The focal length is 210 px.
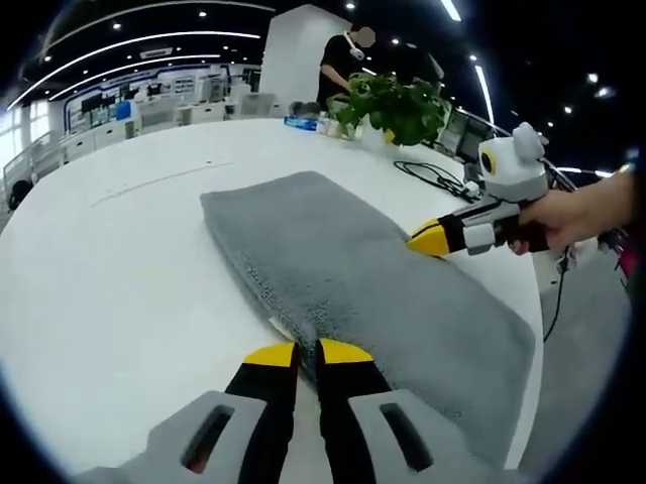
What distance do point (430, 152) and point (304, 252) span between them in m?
1.361

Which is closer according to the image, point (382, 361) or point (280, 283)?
point (382, 361)

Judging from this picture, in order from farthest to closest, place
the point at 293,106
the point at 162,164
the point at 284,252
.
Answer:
the point at 293,106, the point at 162,164, the point at 284,252

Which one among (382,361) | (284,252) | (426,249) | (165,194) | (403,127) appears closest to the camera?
(382,361)

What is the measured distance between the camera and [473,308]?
151 millimetres

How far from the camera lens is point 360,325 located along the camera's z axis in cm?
12.7

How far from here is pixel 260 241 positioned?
16.6cm

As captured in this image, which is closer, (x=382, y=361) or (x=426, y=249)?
(x=382, y=361)

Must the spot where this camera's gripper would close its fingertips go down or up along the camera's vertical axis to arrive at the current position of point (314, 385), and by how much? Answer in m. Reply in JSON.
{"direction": "down", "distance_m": 0.030}

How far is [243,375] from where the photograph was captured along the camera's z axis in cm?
7.1

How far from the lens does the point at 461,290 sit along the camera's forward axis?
167mm

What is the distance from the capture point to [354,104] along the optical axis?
554 mm

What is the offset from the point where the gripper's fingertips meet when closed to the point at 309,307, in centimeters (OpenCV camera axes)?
(-0.3, -1.1, 0.6)

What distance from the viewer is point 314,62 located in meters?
2.052

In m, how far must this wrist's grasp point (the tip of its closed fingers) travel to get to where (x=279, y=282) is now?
0.038

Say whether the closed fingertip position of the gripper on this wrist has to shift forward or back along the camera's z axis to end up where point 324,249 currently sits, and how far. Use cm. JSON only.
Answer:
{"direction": "forward", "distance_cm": 4.9}

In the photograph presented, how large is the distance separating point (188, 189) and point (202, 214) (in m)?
0.084

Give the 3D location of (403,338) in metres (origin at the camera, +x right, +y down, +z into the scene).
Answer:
(0.056, 0.062, 0.123)

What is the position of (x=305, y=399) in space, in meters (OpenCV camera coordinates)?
(-0.007, 0.088, 0.098)

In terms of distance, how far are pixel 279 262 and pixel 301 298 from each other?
3.4 cm

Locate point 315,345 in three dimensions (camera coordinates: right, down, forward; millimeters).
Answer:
(-2, 57, 112)

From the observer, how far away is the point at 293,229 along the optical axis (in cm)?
18.6

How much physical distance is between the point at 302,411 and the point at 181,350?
83mm

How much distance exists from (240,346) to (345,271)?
0.093m

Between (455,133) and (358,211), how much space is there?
6.576 metres

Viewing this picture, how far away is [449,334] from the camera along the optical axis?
0.129 metres

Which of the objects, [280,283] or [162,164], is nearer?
[280,283]
